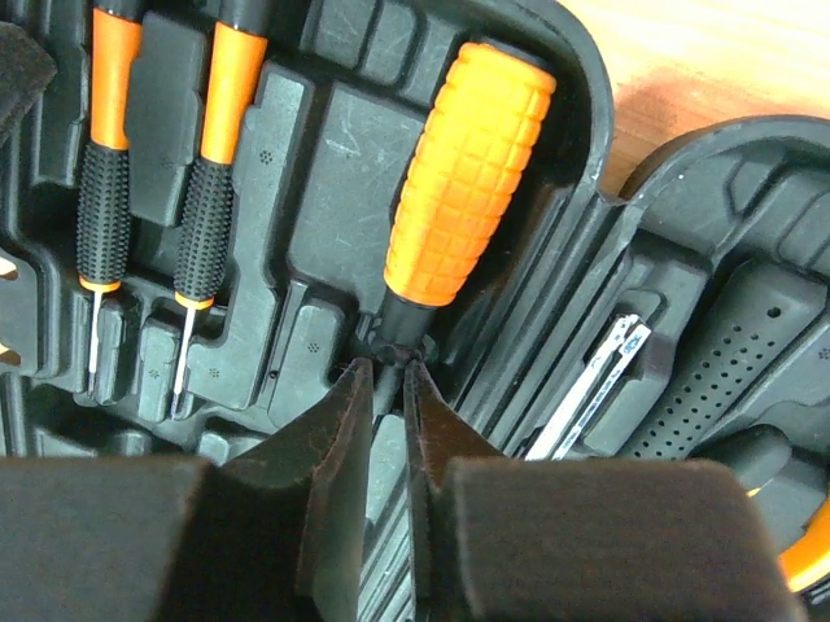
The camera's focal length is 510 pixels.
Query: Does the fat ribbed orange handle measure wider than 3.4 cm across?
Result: no
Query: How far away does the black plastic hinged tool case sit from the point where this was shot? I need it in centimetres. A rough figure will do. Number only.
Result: 13
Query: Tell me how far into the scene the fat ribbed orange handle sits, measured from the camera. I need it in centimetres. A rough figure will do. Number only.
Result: 11
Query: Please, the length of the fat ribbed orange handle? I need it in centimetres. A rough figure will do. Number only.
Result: 6
